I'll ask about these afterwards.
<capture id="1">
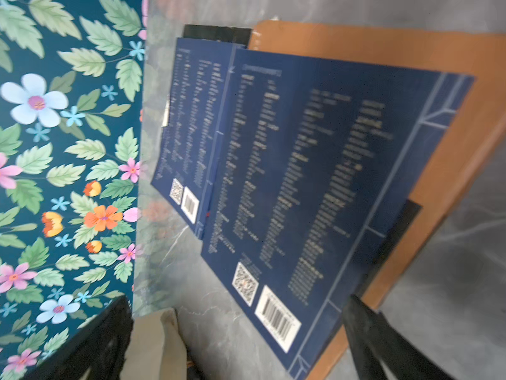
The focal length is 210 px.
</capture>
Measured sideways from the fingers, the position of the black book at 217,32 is 14 millimetres to the left.
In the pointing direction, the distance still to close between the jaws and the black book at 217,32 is 183 millimetres.
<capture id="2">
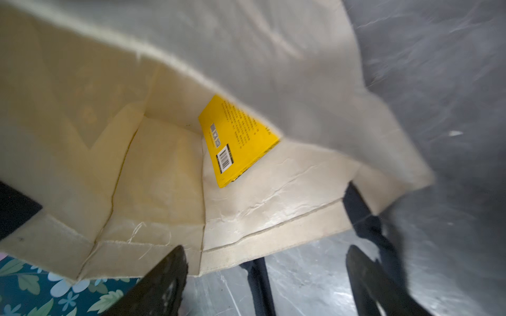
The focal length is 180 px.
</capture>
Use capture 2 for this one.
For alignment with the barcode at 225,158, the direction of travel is left.
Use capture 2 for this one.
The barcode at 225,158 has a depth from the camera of 271 millimetres.
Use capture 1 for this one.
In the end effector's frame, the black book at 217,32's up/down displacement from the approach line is 120 millimetres up.
